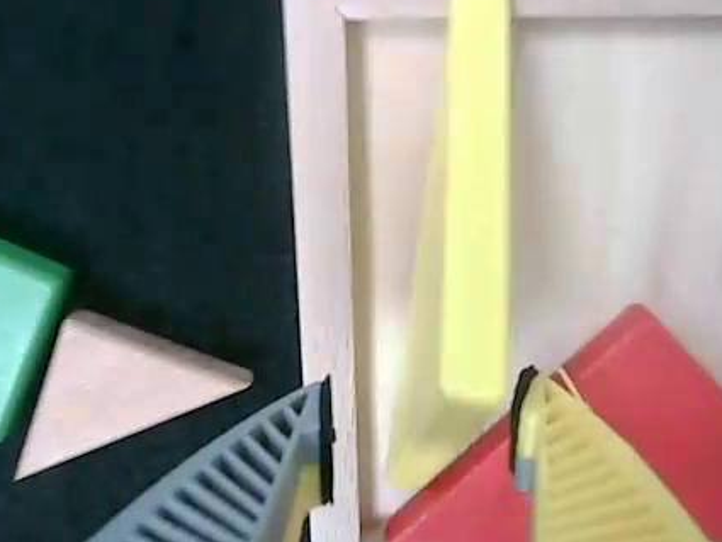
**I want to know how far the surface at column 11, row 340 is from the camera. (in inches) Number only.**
5.5

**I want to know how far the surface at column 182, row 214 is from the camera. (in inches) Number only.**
5.7

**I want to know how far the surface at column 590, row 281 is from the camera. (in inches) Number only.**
5.6

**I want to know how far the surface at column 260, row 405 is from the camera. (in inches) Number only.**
6.1

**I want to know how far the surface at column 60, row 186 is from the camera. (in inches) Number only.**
5.7

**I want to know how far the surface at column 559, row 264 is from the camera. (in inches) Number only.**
5.6

